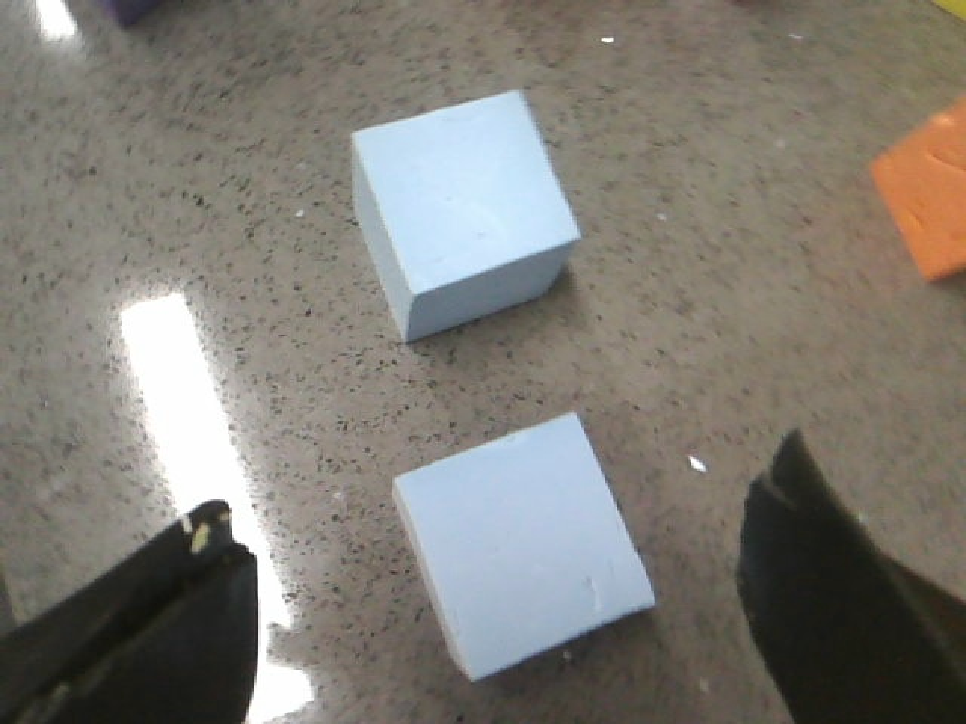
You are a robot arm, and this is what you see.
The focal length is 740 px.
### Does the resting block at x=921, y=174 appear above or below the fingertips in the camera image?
above

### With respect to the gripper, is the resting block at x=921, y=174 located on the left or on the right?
right

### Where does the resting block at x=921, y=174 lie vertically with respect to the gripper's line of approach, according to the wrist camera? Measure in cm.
2.8 cm up

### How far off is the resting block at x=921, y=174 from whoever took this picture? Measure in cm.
30.8 cm

